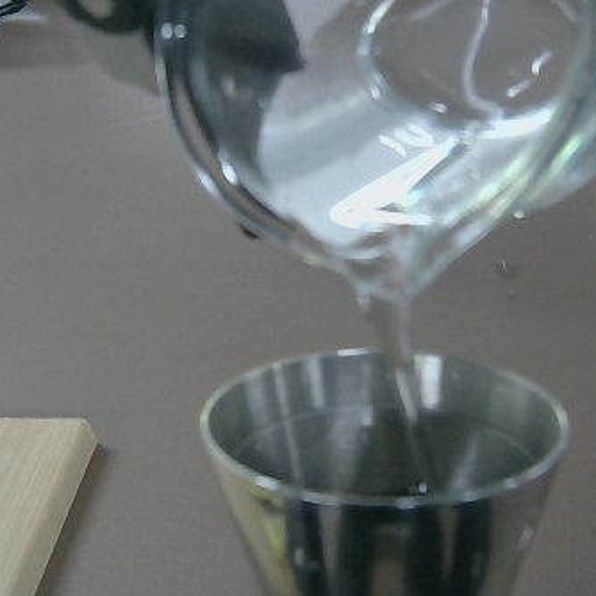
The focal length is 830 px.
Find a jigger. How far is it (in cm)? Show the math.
Position in the image: (384, 577)
Edges: (231, 510), (539, 510)
Size in the image = 539 − 231 = 308 px
Physical size ≈ 3.6 cm
Depth = focal length × physical size / size in the image = 830 × 3.6 / 308 = 9.7 cm
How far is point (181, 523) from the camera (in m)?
0.333
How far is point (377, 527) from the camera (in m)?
0.087
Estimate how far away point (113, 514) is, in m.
0.341
